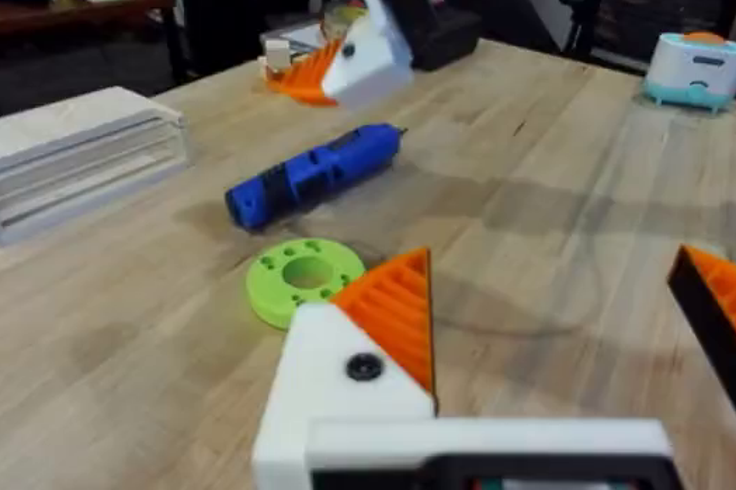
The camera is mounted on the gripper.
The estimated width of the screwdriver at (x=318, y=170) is 5.2 cm.
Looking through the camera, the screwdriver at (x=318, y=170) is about 47.4 cm away.
